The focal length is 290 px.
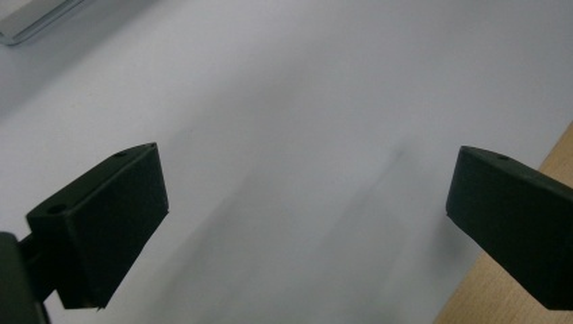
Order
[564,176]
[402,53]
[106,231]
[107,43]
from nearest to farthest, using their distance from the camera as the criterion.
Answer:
1. [106,231]
2. [564,176]
3. [402,53]
4. [107,43]

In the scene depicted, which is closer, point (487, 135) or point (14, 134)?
point (487, 135)

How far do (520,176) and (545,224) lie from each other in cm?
1.2

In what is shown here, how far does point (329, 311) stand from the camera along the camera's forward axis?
105 millimetres

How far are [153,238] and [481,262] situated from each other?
12.7cm

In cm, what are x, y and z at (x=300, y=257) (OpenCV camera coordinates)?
(0.5, 3.6, 11.3)

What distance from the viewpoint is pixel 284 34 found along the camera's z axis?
157mm

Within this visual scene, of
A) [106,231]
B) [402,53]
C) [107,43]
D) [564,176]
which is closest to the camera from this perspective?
[106,231]

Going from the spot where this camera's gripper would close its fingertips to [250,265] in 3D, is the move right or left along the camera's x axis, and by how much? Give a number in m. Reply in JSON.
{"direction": "left", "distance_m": 0.024}

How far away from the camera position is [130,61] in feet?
0.523

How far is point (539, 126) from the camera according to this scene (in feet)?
0.412

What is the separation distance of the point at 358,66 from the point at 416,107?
3.5cm

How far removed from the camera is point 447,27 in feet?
0.492

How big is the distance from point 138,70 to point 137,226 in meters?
0.114

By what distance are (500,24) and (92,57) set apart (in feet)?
0.717

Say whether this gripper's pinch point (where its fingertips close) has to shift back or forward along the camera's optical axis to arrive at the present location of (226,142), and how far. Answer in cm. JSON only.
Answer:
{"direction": "forward", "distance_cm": 2.3}

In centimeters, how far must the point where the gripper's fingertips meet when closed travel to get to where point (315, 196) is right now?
1.6

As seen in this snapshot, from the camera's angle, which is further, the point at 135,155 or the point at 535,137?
the point at 535,137

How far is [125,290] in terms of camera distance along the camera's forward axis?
113 millimetres

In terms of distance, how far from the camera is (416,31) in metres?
0.151

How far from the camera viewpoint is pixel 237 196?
0.408ft

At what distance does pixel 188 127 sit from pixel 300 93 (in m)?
0.056

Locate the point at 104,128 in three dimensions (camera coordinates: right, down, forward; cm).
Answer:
(-9.0, -1.7, 14.4)

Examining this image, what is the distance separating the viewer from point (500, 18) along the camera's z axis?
0.490 ft

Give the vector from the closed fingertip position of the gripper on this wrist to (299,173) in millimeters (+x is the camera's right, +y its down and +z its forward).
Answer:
(-4, 3, 14)

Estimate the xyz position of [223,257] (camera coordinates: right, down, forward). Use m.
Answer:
(-0.025, 0.037, 0.115)

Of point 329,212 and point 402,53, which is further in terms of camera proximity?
point 402,53
